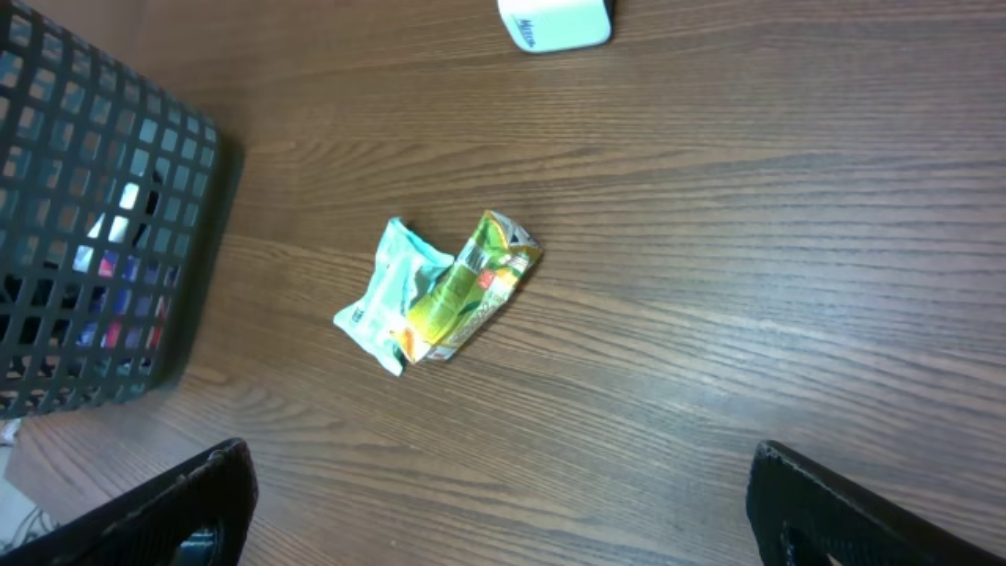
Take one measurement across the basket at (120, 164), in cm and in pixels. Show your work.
Real span ≈ 35.0 cm
Edges: (120, 63), (120, 400)
Apparent span = 400 − 63 = 337 px
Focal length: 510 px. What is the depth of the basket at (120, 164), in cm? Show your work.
Distance = focal length × real span / apparent span = 510 × 35.0 / 337 = 53.0 cm
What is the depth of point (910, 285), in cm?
30.9
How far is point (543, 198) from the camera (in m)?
0.438
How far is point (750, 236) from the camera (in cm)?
35.6
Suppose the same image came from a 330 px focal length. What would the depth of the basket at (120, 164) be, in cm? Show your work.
Distance = focal length × real span / apparent span = 330 × 35.0 / 337 = 34.3 cm
